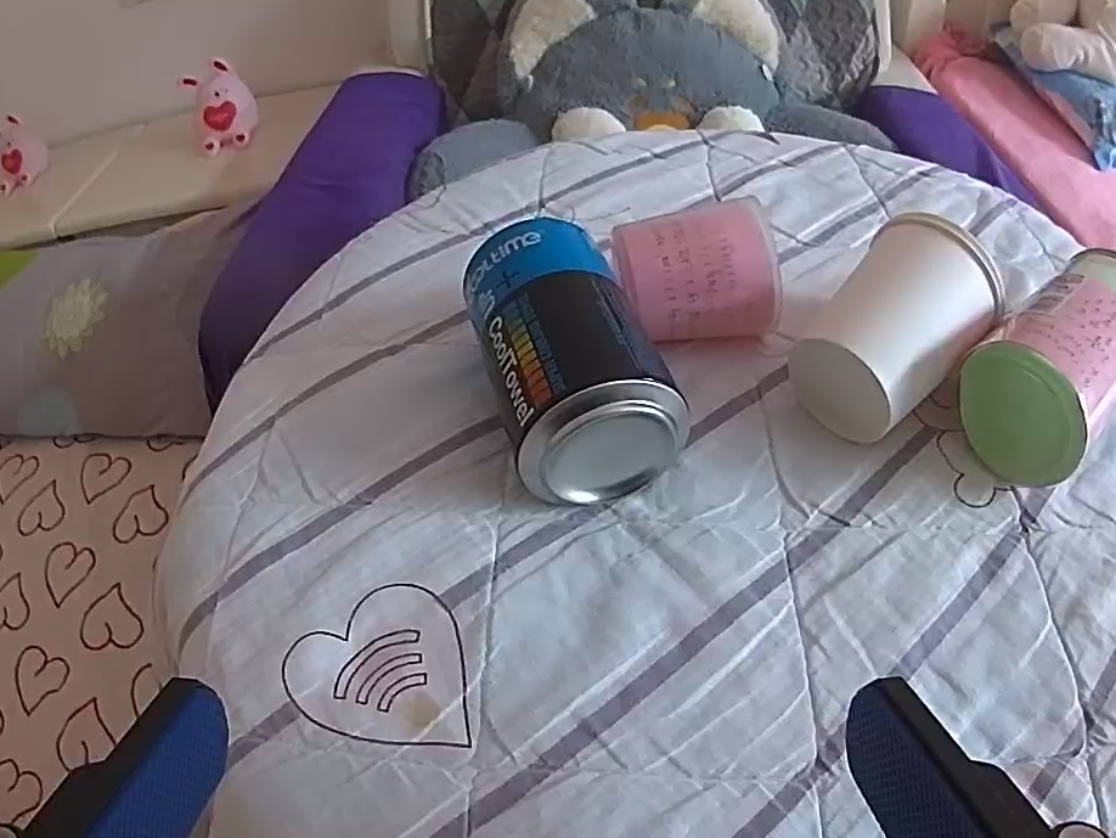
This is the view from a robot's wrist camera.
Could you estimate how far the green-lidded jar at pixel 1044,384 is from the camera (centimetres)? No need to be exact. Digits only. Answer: 24
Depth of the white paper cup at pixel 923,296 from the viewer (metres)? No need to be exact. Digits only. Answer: 0.28
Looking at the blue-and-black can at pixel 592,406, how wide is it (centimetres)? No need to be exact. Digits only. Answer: 6
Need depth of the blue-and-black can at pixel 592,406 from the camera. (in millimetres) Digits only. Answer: 250
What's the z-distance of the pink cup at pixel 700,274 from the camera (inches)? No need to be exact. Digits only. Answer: 12
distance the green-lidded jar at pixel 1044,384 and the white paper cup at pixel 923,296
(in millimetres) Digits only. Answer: 64
